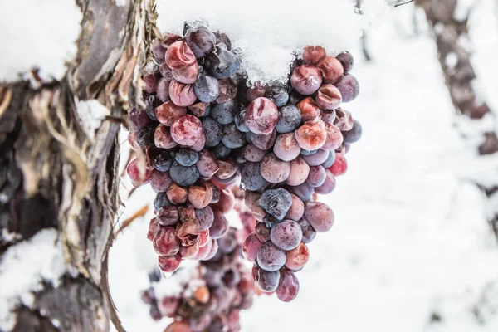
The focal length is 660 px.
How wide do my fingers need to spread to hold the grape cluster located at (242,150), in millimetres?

About 104 mm.

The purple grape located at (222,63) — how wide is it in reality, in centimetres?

Close to 1.5 cm.

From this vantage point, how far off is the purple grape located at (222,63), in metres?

I'd estimate 0.276 m.

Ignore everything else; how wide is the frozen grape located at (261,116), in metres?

It's about 0.013 m across.

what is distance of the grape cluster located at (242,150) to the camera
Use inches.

Approximately 12.0 in.

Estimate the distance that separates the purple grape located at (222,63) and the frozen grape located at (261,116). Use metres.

I'd say 0.028 m.

